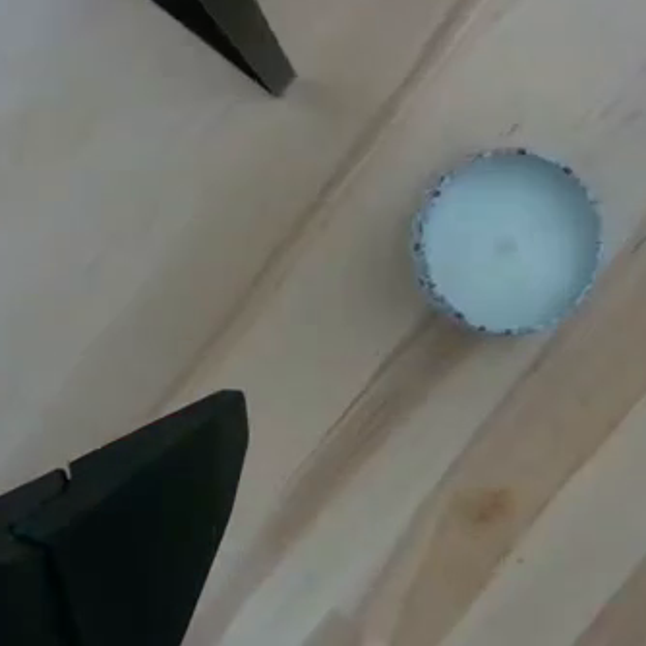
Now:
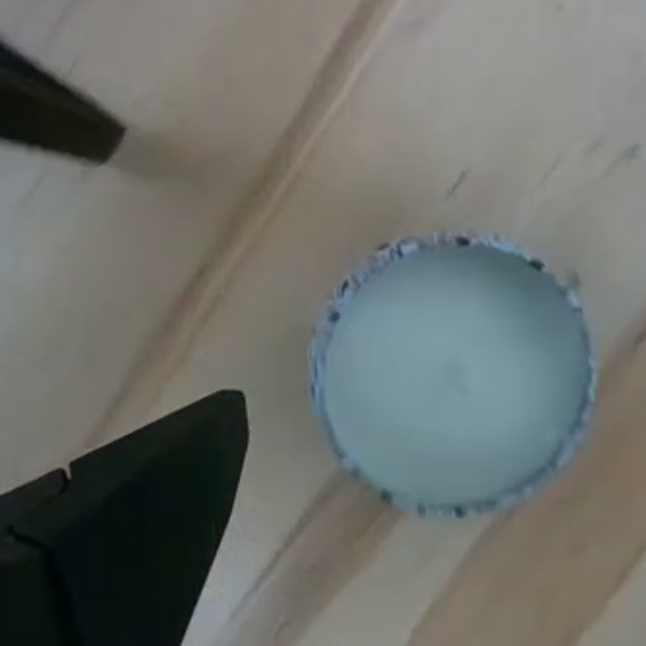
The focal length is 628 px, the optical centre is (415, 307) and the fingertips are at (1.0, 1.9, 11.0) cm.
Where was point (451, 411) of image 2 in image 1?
[506, 263]
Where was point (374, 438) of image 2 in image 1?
[455, 277]
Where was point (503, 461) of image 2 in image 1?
[538, 301]
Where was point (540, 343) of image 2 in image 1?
[566, 223]
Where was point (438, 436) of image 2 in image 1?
[496, 280]
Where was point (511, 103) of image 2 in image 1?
[557, 72]
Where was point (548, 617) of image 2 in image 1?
[558, 448]
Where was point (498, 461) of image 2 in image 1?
[534, 297]
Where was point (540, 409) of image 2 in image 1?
[564, 265]
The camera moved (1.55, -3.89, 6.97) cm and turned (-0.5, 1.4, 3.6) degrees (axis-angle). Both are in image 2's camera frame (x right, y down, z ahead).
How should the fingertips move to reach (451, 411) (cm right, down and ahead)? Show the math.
Match in image 1: (506, 263)
Lens distortion: small
Without the rotation = (506, 263) rotated by (0.5, -1.4, -3.6) degrees = (487, 253)
Parallax in y = 253 - 411 = -158 px
Pixels from centre = 253 - 307 = -54 px
Depth = (focal length * move down - pixels from centre * move ahead) / parallax = (628 * (-3.89) - (-54) * 6.97) / (-158) = (-2442.92 - (-376.38)) / (-158) = -2066.54 / (-158) = 13.1 cm
Right of the camera = (x - centre x) * depth / focal length = (451 - 415) * 13.1 / 628 = 0.8 cm
Down from the camera = (y - centre y) * depth / focal length = (411 - 307) * 13.1 / 628 = 2.2 cm
From the fingertips = (right, down, depth) - fingertips = (0.8, 2.2, 13.1) - (1.0, 1.9, 11.0) = (-0.2, 0.3, 2.1) cm
Is that point where the fingertips would close? no
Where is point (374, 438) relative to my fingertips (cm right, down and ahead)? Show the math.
Match in image 1: (455, 277)
Lens distortion: small
Without the rotation = (455, 277) rotated by (0.5, -1.4, -3.6) degrees = (438, 270)
Parallax in y = 270 - 438 = -168 px
Pixels from centre = 270 - 307 = -37 px
Depth = (focal length * move down - pixels from centre * move ahead) / parallax = (628 * (-3.89) - (-37) * 6.97) / (-168) = (-2442.92 - (-257.89)) / (-168) = -2185.03 / (-168) = 13.0 cm
Right of the camera = (x - centre x) * depth / focal length = (374 - 415) * 13.0 / 628 = -0.8 cm
Down from the camera = (y - centre y) * depth / focal length = (438 - 307) * 13.0 / 628 = 2.7 cm
From the fingertips = (right, down, depth) - fingertips = (-0.8, 2.7, 13.0) - (1.0, 1.9, 11.0) = (-1.8, 0.8, 2.0) cm
Is that point where the fingertips would close? no
